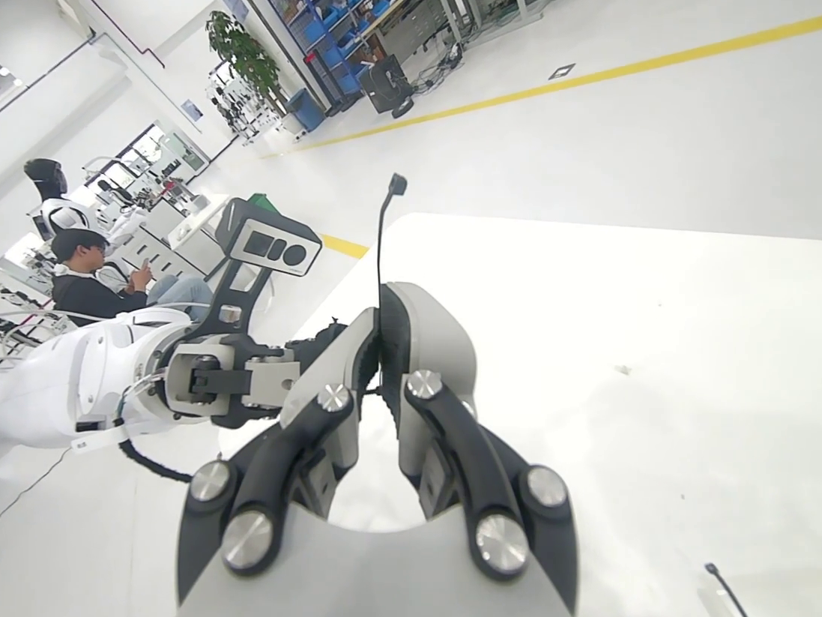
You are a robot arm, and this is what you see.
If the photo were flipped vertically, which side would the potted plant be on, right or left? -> left
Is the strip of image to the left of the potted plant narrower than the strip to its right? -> yes
